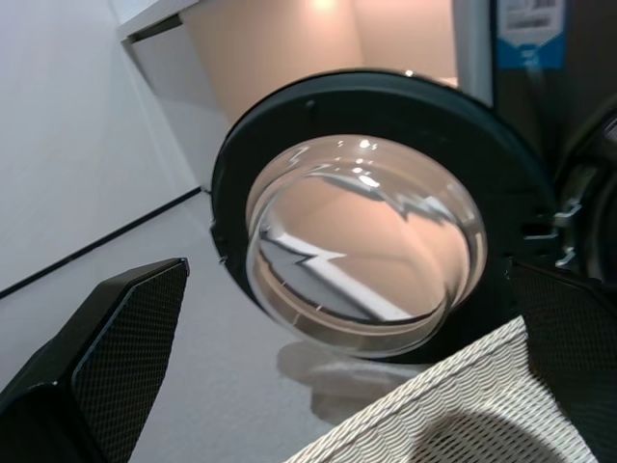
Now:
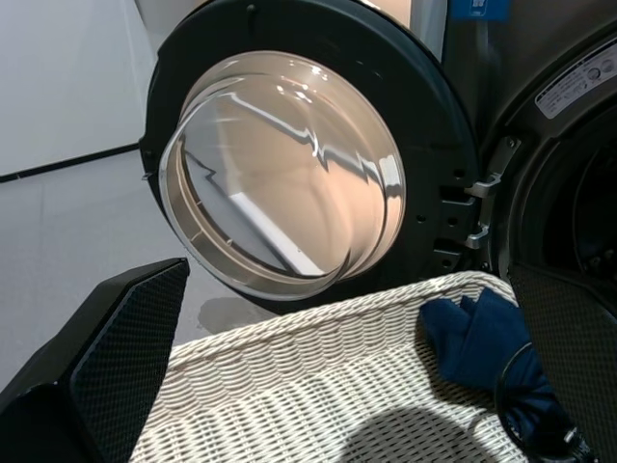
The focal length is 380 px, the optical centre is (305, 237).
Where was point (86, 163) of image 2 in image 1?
[128, 229]
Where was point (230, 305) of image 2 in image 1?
[303, 350]
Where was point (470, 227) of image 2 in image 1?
[556, 254]
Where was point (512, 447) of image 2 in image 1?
out of view
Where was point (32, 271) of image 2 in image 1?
hidden
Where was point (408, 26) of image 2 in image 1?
[457, 81]
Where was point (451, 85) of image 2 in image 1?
[514, 130]
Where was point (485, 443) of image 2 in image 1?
out of view
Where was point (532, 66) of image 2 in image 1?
[597, 101]
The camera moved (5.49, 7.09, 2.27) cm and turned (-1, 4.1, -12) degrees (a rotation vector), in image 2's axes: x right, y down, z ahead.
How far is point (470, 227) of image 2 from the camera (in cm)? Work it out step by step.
Match in image 1: (556, 254)
Lens distortion: small
Without the rotation = (556, 254) rotated by (1, -4.1, 12) degrees = (511, 294)
Disparity in y = 294 - 227 = 67 px
Pixels from centre = 294 - 237 = 57 px
Depth = (focal length × move down - pixels from centre × move ahead) / disparity = (380 × 7.09 - 57 × 2.27) / 67 = (2694.2 - 129.39) / 67 = 2564.81 / 67 = 38.3 cm
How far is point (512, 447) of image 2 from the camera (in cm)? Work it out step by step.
Match in image 1: out of view, so can't triangulate
Estimated depth ≈ 29.5 cm
